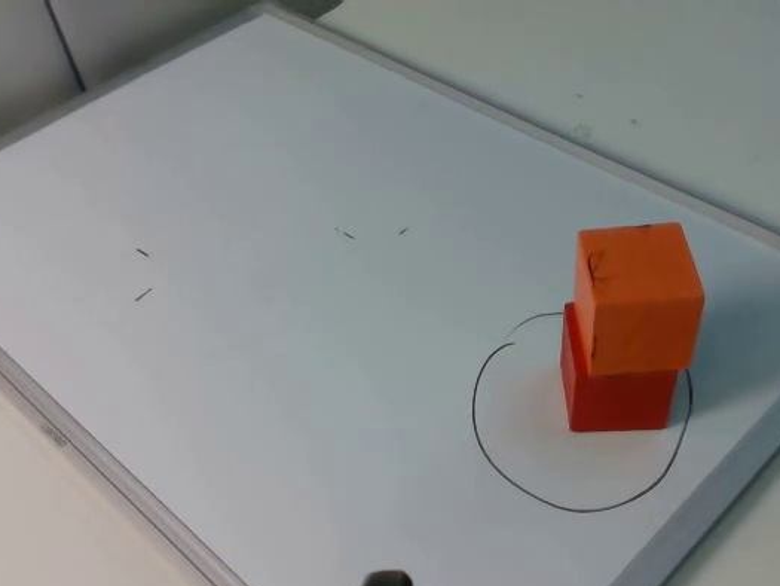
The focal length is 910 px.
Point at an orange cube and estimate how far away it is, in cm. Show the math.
Pixel: (639, 293)
Opposite edges: (633, 226), (644, 371)
Apparent size = √((644 − 633)² + (371 − 226)²) = 145 px
Real size ≈ 7.1 cm
Distance = focal length × real size / apparent size = 910 × 7.1 / 145 = 44.6 cm
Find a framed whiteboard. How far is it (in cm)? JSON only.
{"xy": [266, 259], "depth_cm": 59.6}
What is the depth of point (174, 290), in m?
0.580
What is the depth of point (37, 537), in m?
0.471
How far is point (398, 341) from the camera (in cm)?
54.1
